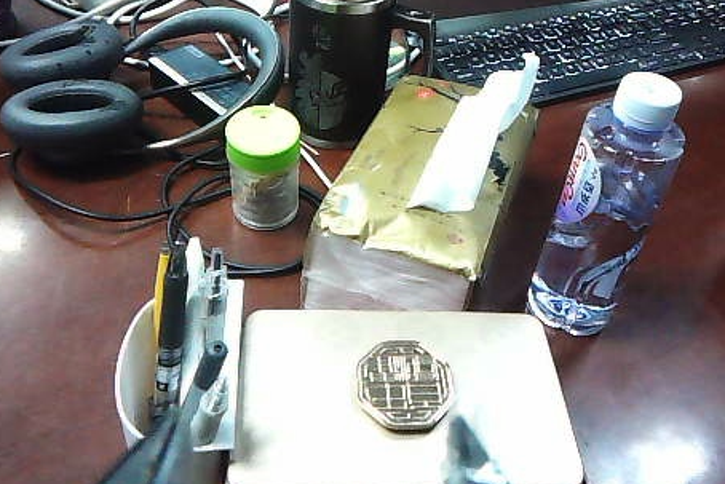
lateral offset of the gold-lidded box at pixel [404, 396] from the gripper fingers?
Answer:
Right: 0.6 in
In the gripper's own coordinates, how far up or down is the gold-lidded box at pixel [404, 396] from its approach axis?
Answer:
Down: 7.2 in
